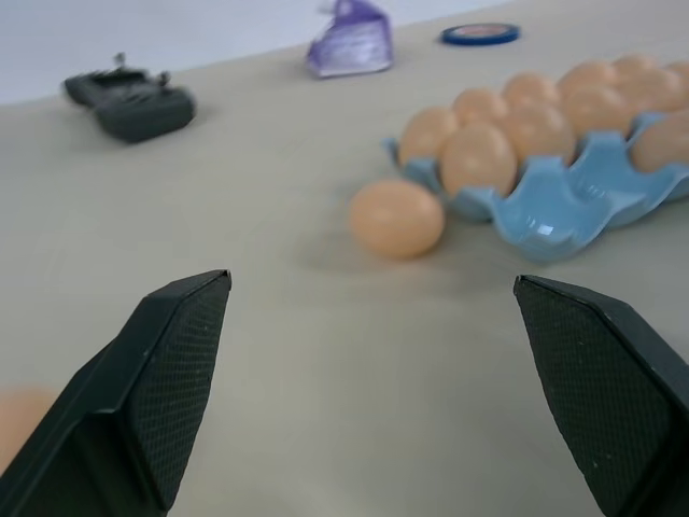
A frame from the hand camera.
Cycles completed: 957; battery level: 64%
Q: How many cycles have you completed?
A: 957 cycles
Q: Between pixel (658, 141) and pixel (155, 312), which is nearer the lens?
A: Comparing how far pixel (155, 312) and pixel (658, 141) are from the camera, the nearer is pixel (155, 312).
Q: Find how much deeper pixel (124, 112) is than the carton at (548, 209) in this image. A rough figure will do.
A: The depth offset of pixel (124, 112) relative to the carton at (548, 209) is 188 mm.
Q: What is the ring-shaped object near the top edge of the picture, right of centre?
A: It looks like a blue roll of tape.
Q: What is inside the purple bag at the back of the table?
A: I can't tell from the photo what is inside the purple bag.
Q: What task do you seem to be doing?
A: I seem to be moving eggs between the table and the holder.
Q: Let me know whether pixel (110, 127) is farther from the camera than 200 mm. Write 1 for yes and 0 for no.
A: 1
